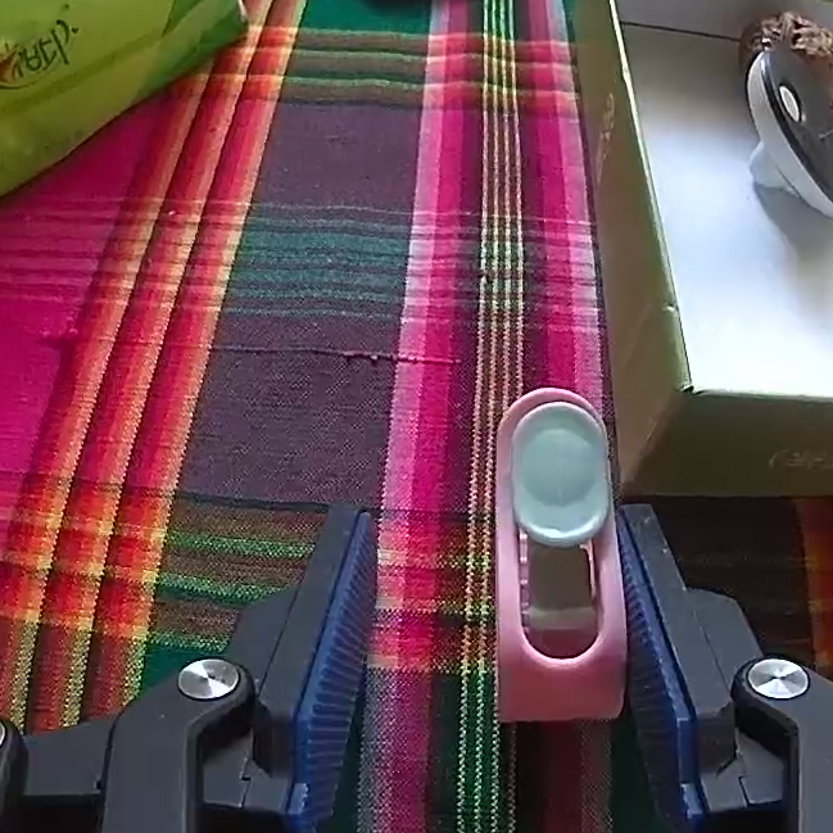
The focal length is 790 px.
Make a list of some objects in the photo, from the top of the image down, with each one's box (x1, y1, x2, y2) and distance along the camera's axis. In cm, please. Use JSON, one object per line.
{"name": "pink plastic stapler", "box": [494, 389, 626, 721], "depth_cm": 10.1}
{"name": "white round lid", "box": [512, 400, 612, 547], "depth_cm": 11.1}

